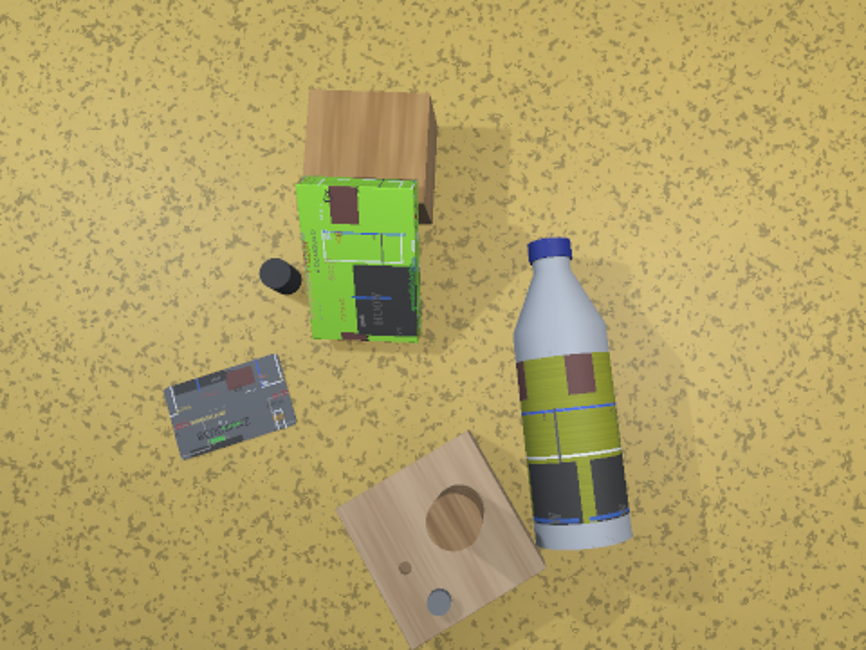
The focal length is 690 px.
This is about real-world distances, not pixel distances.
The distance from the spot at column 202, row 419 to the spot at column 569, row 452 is 26.5 centimetres.
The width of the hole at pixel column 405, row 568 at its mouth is 0.8 centimetres.
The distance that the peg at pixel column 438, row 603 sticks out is 0.8 centimetres.
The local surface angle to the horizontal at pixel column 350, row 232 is 35 deg.
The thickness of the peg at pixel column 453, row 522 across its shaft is 3.3 centimetres.
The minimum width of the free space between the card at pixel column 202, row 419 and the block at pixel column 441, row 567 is 6.7 centimetres.
